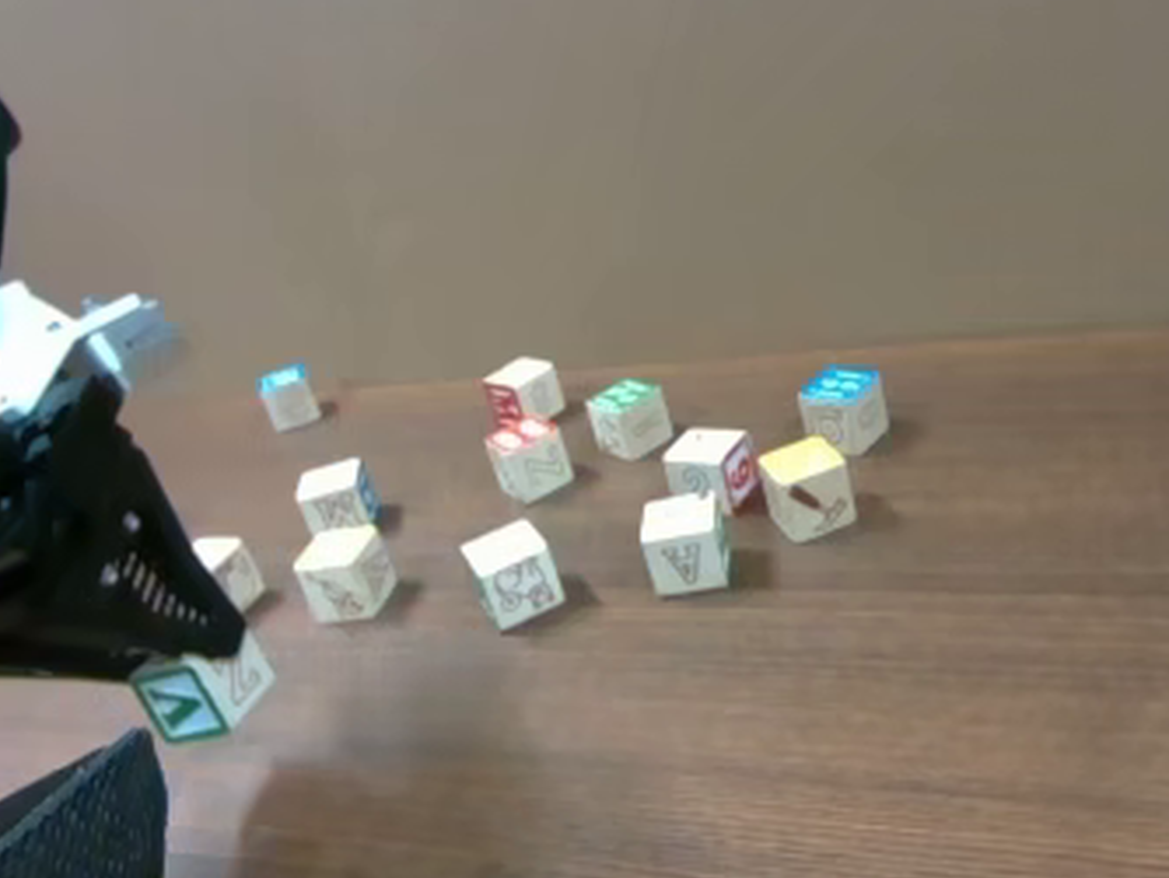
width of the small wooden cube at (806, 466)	36 mm.
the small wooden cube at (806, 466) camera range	471 mm.
